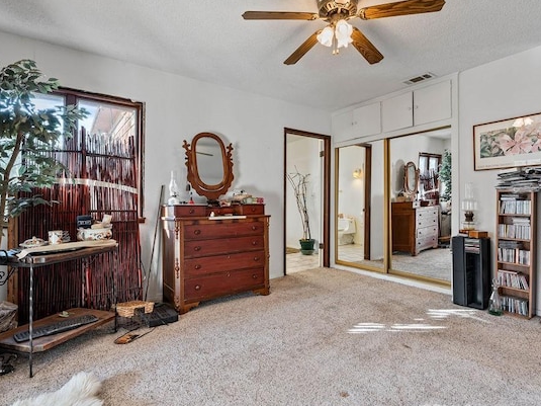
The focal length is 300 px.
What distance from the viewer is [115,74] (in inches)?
128

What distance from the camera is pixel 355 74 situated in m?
3.55

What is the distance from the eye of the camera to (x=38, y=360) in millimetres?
2133

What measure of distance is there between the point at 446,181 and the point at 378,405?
324cm

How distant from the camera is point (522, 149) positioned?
2.98 metres

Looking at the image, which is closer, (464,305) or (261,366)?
(261,366)

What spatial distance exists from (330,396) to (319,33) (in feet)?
7.74

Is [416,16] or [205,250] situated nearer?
[416,16]

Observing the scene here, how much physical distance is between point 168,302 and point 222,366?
1.53 metres

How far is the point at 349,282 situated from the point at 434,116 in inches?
94.6

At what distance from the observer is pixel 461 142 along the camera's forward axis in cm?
346

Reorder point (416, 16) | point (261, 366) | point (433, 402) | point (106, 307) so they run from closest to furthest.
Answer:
point (433, 402), point (261, 366), point (416, 16), point (106, 307)

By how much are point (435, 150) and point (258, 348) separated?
3.48 m

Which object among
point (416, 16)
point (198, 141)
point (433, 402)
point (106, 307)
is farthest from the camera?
point (198, 141)

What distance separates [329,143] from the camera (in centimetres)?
510

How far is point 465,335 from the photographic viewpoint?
242cm

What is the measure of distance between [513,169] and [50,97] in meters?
4.71

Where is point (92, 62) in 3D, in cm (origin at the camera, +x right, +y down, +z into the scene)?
(-182, -144, 312)

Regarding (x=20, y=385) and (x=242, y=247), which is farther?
(x=242, y=247)

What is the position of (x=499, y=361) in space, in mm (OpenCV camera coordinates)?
(1558, 1081, 1997)

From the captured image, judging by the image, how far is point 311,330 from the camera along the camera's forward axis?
2547mm

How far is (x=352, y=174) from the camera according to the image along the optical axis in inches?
199

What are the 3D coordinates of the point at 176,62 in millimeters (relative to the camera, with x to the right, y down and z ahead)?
(-1010, -1517, 3270)
